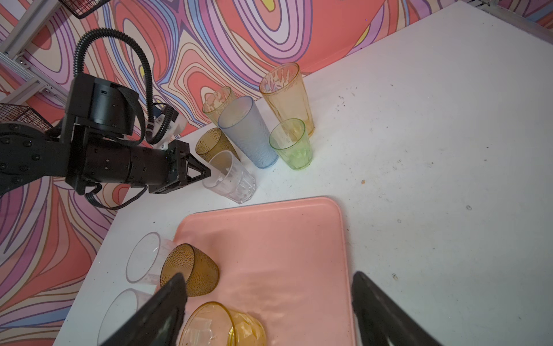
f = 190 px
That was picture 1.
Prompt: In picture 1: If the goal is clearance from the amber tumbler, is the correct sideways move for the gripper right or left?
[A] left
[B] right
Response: [B]

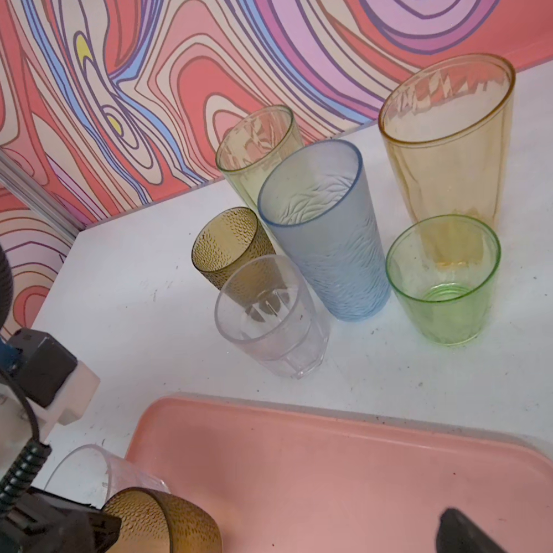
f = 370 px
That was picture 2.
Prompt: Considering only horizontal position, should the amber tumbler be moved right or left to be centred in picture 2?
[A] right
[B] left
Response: [B]

